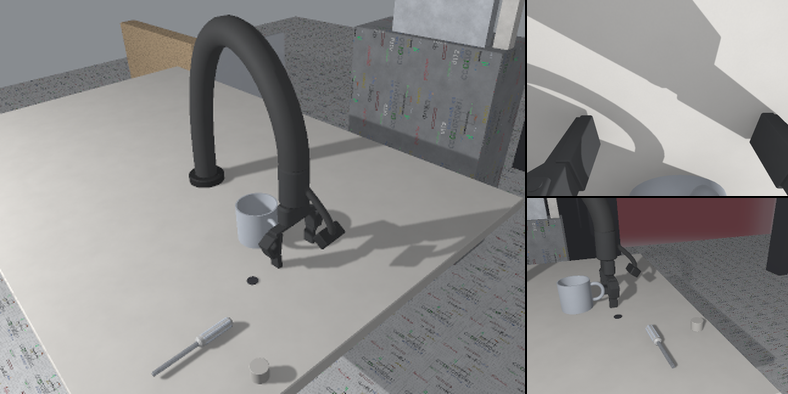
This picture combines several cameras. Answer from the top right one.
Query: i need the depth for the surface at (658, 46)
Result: 71mm
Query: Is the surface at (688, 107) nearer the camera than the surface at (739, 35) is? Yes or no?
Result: no
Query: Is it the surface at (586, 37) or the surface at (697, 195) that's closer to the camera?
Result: the surface at (586, 37)
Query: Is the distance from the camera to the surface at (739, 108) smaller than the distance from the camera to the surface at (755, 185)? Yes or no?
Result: yes
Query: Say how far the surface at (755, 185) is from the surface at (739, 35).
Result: 126mm
